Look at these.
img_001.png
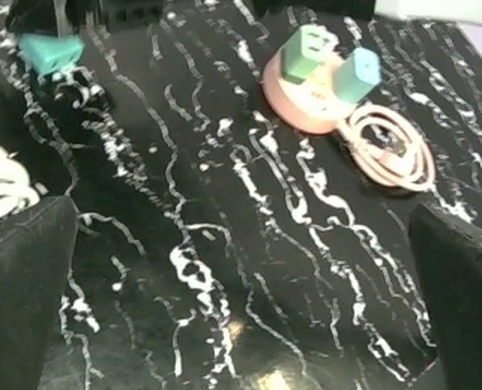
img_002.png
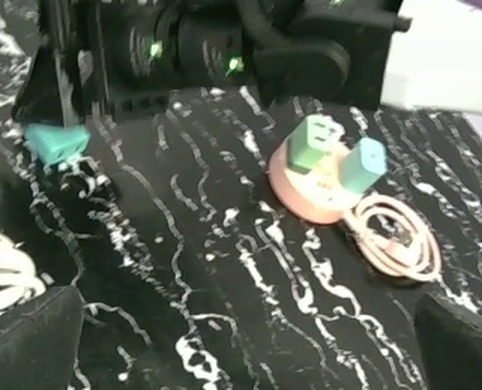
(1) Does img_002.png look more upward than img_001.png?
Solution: yes
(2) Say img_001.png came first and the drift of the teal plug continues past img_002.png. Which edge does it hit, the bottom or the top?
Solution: the bottom
